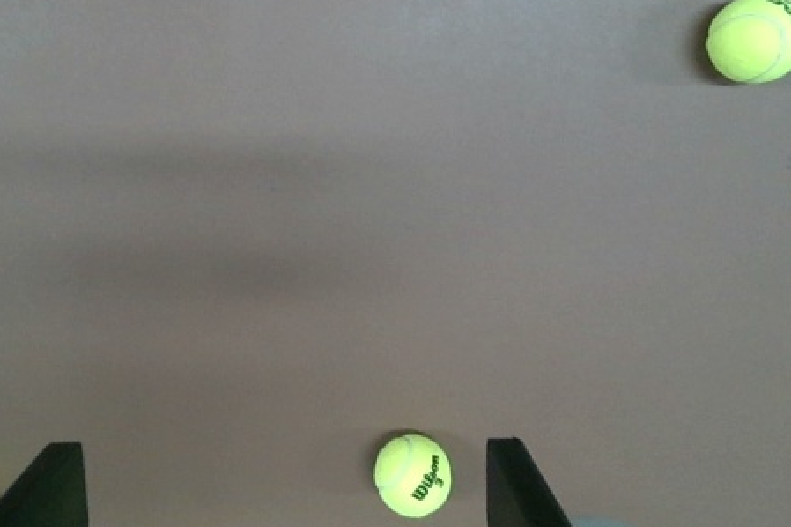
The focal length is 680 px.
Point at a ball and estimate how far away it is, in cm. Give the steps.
Position in the image: (760, 36)
Edge pixels: (726, 6), (790, 69)
Apparent span = sqrt((790 - 726)^2 + (69 - 6)^2) = 90 px
Real span: about 6.5 cm
Depth = focal length * real span / apparent span = 680 * 6.5 / 90 = 49.1 cm
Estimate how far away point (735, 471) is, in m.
0.624
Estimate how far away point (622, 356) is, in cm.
60.9
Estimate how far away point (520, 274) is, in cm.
59.9
